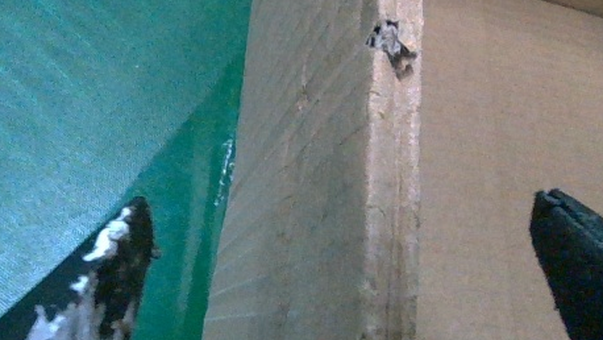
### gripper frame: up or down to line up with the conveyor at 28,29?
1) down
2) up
1

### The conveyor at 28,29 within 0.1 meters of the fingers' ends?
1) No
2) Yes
1

